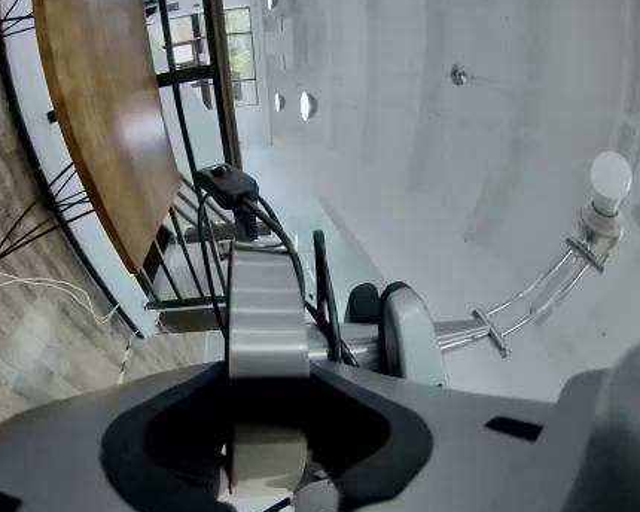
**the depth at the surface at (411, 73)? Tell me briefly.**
The camera is separated from the surface at (411, 73) by 2.93 m.

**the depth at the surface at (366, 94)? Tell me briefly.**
The camera is separated from the surface at (366, 94) by 3.92 m.

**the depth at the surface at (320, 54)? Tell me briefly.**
The camera is separated from the surface at (320, 54) by 4.49 m.

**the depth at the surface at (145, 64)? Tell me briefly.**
The camera is separated from the surface at (145, 64) by 0.47 m.

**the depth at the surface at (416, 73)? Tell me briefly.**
The camera is separated from the surface at (416, 73) by 2.86 m.

